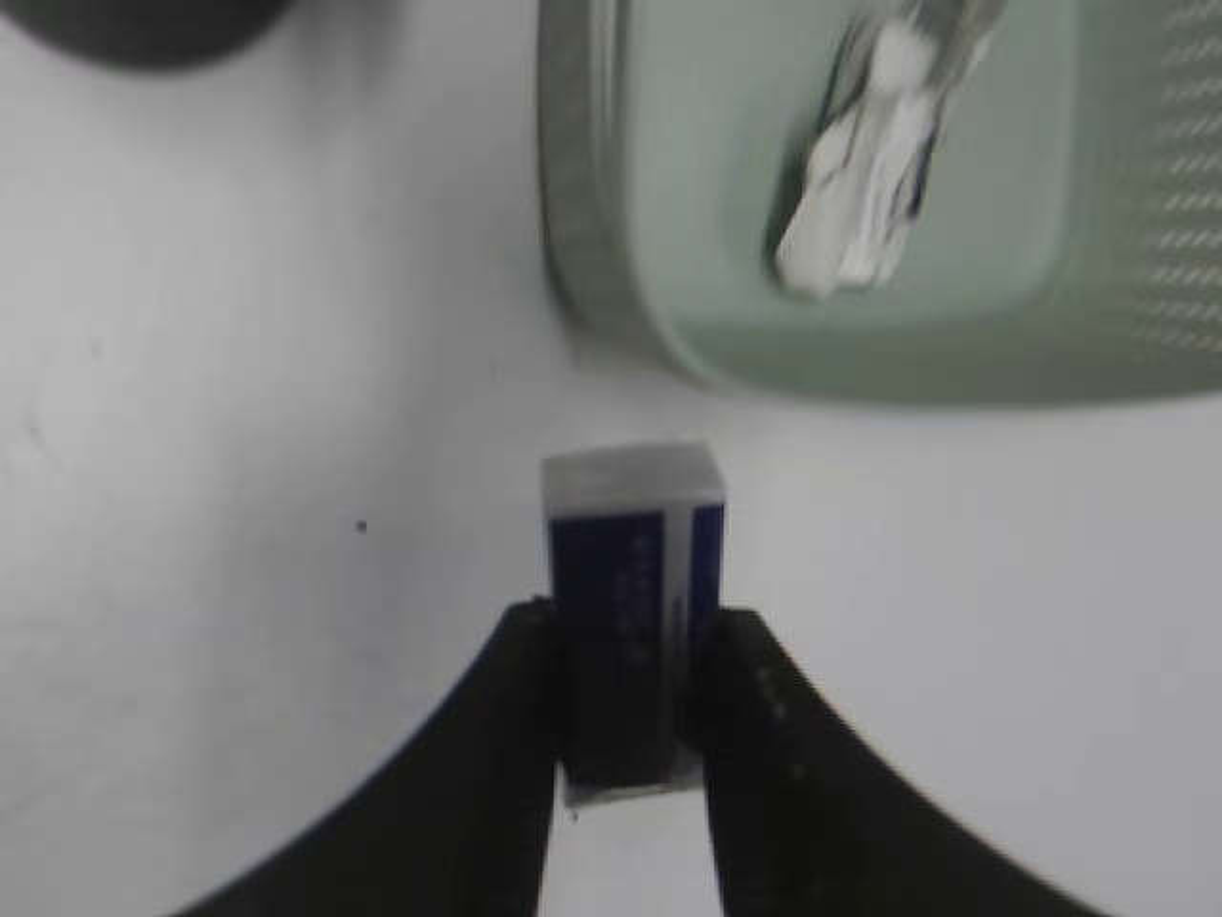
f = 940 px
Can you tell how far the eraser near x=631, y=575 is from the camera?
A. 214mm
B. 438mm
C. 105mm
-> C
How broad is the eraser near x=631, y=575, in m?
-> 0.017m.
